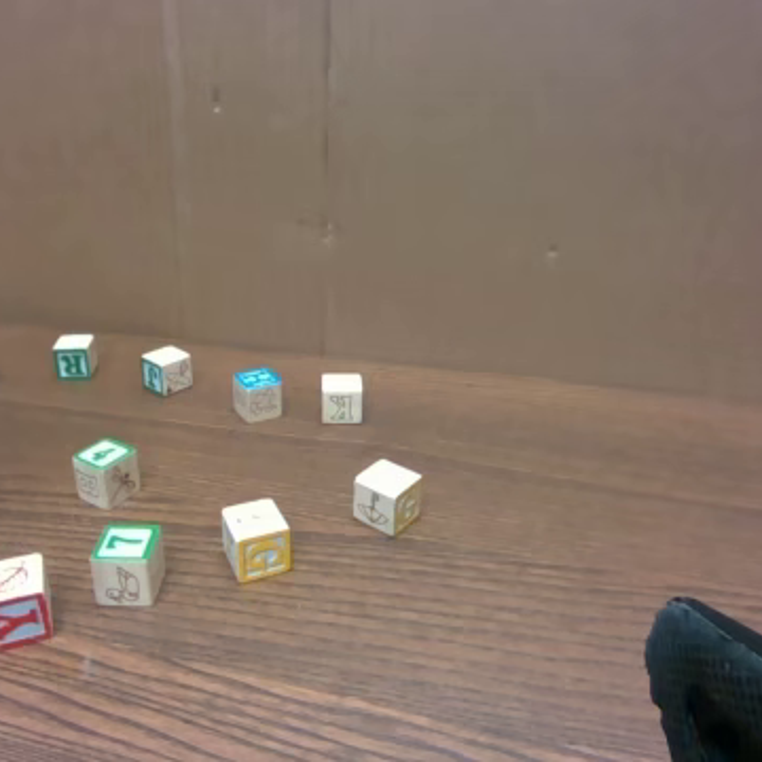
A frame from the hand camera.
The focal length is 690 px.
Suppose the pale cube seen at (x=128, y=553) got nudged directly toward the white cube seen at (x=386, y=504). Would it move to the left or right in the image?
(A) left (B) right
Answer:
B
If the pale cube seen at (x=128, y=553) were nudged slightly rightward in the image, would it get farther sideways from the white cube seen at (x=386, y=504)?
(A) yes (B) no
Answer:
B
